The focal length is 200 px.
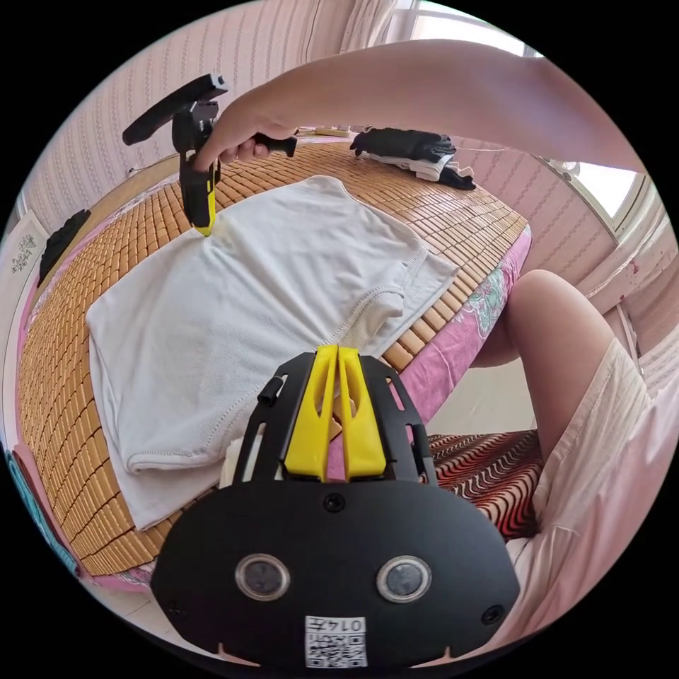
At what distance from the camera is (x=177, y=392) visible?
0.163m

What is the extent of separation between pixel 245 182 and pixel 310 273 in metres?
0.403

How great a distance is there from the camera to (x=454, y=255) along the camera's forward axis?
1.026 feet

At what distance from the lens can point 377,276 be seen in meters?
0.251

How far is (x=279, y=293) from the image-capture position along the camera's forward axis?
225mm

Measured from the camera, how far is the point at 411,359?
21.7 cm

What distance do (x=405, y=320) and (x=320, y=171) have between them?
0.513 m

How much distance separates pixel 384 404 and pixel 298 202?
1.271 feet

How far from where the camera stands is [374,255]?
26.8 cm

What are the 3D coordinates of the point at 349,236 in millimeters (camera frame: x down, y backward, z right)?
(-170, -281, 12)

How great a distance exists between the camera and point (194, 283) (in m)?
0.219

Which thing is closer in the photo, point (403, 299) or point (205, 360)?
point (205, 360)

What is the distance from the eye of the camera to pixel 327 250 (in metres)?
0.263

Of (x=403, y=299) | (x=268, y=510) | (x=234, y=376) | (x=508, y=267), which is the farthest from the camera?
(x=508, y=267)

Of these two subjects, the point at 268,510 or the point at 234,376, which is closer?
the point at 268,510

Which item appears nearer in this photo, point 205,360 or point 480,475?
point 205,360

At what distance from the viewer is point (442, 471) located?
320 mm

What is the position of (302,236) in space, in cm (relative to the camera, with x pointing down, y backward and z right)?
(-16.7, -27.3, -5.9)

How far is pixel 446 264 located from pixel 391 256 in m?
0.104

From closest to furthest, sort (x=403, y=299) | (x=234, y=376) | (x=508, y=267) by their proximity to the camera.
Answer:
1. (x=234, y=376)
2. (x=403, y=299)
3. (x=508, y=267)

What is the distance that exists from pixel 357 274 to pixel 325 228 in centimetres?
11.2

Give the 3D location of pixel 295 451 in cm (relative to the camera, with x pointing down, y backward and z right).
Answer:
(3.7, -6.5, -1.6)

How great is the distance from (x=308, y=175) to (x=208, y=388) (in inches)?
21.62
